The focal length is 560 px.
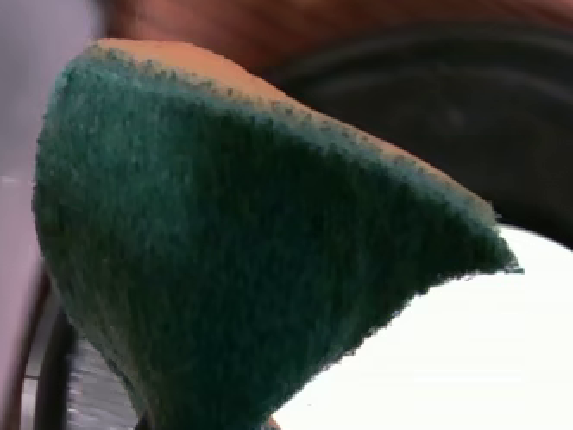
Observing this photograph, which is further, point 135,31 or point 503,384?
point 503,384

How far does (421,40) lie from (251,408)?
204 mm

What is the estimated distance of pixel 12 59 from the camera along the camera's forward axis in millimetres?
220

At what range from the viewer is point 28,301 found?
227 mm

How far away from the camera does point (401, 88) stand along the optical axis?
25.2cm

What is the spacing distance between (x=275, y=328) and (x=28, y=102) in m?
0.19

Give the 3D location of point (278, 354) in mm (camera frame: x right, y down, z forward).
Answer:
(-1, 18, 73)

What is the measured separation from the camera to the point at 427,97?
0.25 metres

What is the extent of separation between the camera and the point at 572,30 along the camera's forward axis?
0.27 meters

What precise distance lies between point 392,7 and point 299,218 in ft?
0.68

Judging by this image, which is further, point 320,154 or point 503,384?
point 503,384

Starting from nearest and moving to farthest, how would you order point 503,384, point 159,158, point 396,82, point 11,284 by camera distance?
1. point 159,158
2. point 11,284
3. point 396,82
4. point 503,384

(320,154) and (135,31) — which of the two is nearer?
(320,154)

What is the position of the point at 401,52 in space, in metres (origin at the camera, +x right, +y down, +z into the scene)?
(0.046, -0.067, 0.245)

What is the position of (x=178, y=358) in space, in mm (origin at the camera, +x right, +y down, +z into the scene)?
(-14, 19, 72)

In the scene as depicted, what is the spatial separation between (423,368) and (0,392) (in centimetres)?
19.1

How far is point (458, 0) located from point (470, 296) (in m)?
0.13

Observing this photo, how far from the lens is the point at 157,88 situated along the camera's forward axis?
0.230 ft

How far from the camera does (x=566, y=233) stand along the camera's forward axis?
0.27 meters

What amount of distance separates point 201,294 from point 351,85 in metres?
0.19

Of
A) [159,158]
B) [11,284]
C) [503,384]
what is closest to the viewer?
[159,158]

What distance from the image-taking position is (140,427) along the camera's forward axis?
0.259 feet

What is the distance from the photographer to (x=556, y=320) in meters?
0.27
